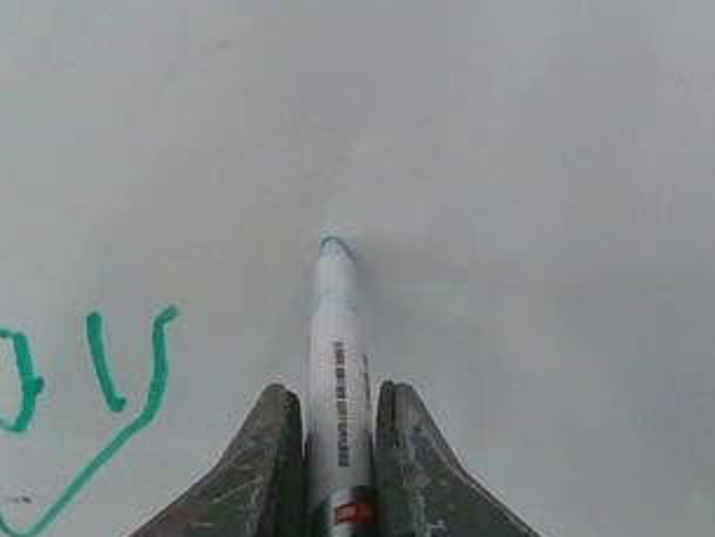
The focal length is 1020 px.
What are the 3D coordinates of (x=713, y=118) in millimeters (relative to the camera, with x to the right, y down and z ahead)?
(64, -27, 181)

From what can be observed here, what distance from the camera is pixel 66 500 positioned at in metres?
0.244

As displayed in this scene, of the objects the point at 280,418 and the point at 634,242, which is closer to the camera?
the point at 280,418

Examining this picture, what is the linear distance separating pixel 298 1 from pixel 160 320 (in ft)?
0.248

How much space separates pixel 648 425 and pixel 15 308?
0.452 ft

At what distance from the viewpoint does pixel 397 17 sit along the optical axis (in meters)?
0.177

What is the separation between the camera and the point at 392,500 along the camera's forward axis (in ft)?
0.335

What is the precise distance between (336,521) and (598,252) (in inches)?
4.07

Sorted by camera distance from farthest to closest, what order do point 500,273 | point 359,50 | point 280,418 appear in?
point 500,273 > point 359,50 > point 280,418

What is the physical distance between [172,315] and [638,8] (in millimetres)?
111

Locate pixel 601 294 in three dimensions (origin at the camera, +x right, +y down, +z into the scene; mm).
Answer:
(49, 5, 202)

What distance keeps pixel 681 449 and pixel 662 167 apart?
6.8 cm

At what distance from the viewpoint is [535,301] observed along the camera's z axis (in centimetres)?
20.4

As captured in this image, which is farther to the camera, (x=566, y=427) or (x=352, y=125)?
(x=566, y=427)

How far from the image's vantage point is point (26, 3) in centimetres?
18.2

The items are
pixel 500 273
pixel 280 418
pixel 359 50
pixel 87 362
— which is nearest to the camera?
pixel 280 418

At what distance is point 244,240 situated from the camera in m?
0.203

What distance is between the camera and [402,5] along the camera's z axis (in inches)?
6.92

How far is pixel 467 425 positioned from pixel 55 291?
0.093 metres

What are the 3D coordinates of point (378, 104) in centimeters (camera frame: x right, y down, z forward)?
(0.4, -3.0, 18.5)

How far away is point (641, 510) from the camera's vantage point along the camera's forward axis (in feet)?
0.753

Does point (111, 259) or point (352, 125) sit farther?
point (111, 259)

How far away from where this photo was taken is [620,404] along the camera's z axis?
21.5 cm
